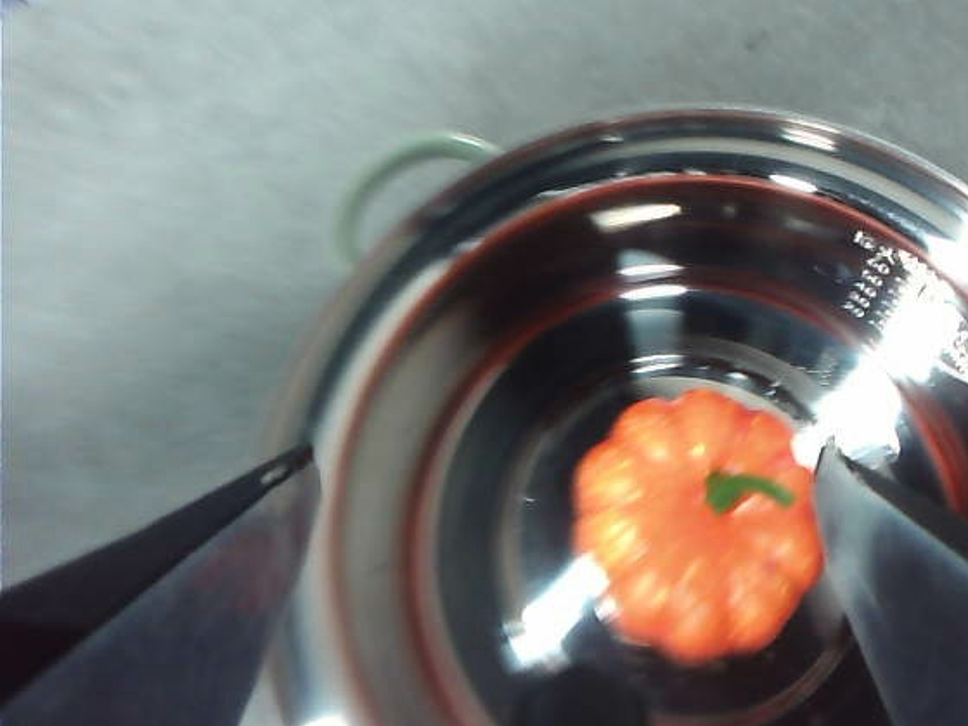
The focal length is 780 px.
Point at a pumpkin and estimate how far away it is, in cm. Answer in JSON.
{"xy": [696, 522], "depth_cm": 22.7}
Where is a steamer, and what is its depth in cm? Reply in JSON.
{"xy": [435, 337], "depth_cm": 25.5}
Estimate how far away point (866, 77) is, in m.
0.399
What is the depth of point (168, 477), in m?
0.359
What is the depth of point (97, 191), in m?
0.428
